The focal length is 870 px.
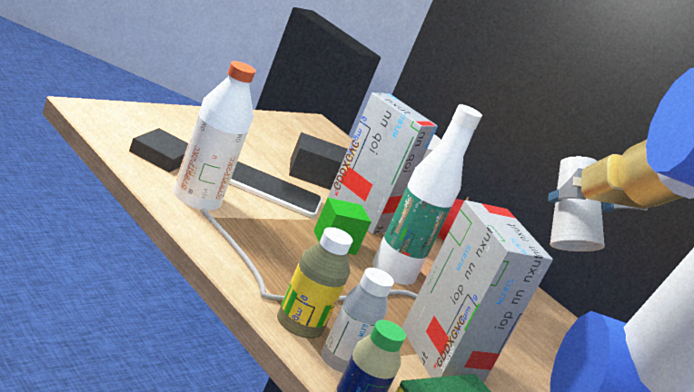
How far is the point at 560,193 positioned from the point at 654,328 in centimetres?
33.0

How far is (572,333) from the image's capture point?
861mm

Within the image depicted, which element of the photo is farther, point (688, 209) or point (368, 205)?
point (688, 209)

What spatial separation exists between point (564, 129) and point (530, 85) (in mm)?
99

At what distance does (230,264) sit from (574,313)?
2.172 feet

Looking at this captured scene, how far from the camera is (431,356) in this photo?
36.41 inches

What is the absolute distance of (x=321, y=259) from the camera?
0.866 meters

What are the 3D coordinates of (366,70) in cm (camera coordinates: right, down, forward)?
(5.5, -35.2, 243.0)

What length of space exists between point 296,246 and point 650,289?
576 millimetres

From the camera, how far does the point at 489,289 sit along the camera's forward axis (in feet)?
2.822

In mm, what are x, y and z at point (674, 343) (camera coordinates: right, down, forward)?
(282, 127, 747)

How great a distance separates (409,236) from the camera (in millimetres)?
1055

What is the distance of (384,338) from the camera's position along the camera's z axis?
0.775 m

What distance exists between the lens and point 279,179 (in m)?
1.203

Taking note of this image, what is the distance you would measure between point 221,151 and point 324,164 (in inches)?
9.65

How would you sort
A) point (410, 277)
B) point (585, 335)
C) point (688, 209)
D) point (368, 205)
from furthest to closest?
point (688, 209), point (368, 205), point (410, 277), point (585, 335)

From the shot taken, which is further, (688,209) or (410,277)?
(688,209)

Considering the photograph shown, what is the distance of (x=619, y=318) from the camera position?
1339mm

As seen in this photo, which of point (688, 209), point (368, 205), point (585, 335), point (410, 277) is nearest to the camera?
point (585, 335)

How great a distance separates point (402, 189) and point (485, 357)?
1.057 ft

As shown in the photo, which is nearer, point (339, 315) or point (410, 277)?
point (339, 315)

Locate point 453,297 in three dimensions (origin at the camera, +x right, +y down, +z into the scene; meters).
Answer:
(0.112, 0.106, 0.907)

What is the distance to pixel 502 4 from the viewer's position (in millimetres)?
1476
